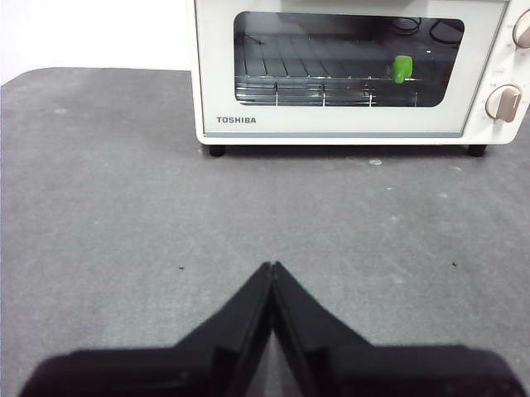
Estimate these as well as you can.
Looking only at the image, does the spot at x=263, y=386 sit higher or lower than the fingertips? Lower
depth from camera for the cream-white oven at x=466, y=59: 38.0 centimeters
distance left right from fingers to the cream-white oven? Right 19.5 centimeters
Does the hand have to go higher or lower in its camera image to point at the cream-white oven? Up
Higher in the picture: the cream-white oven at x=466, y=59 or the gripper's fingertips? The cream-white oven at x=466, y=59
